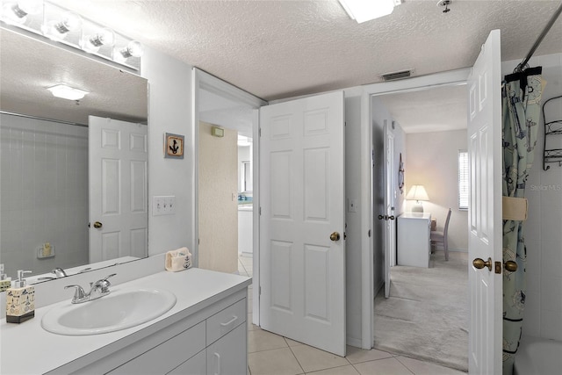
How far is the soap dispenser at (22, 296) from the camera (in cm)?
117.5
